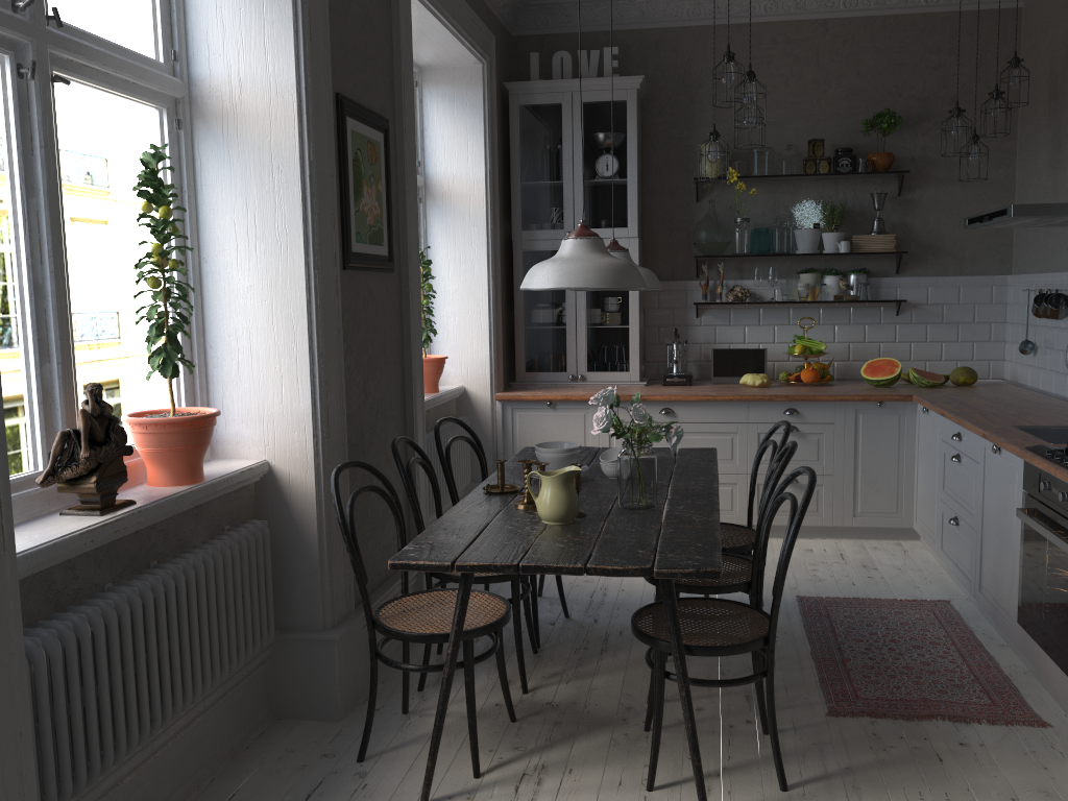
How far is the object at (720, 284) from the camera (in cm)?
599.8
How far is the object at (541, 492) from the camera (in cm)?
303.8
